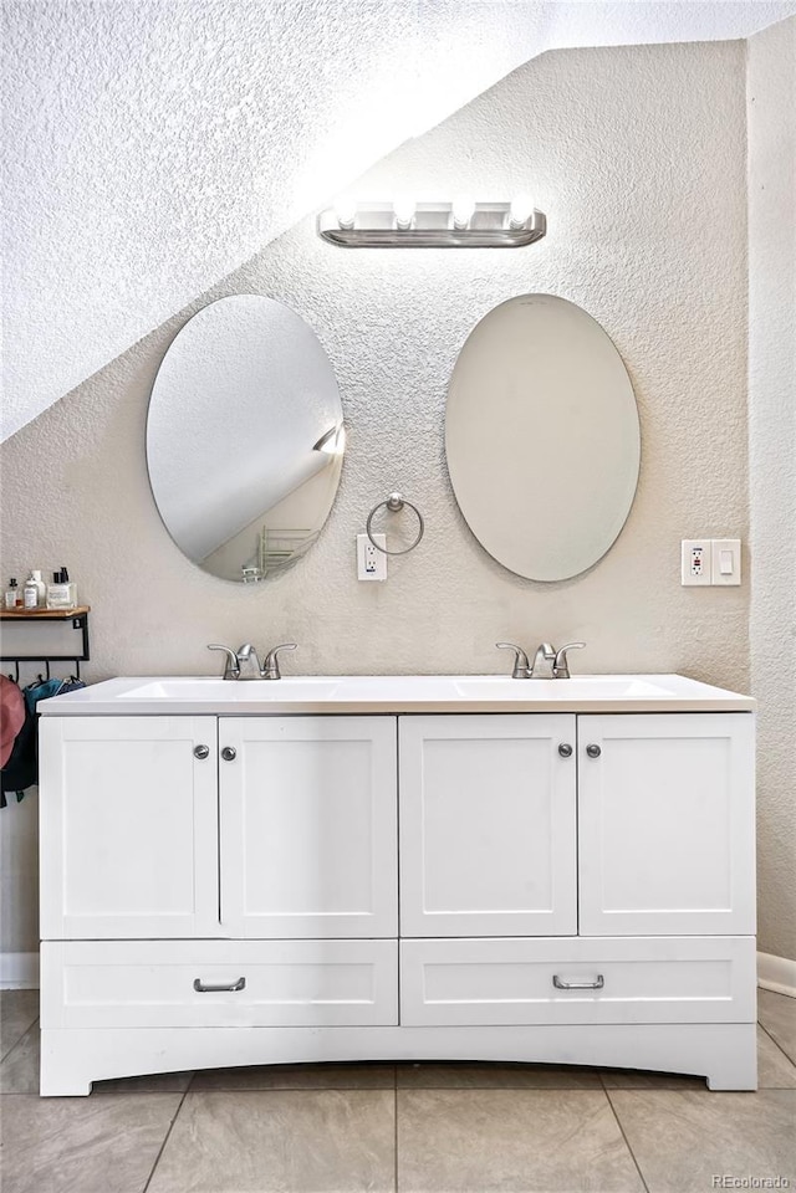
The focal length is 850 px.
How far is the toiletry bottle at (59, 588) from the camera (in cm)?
216.8
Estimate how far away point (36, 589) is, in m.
2.205
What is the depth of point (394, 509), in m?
2.229
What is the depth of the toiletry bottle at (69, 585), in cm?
222.1
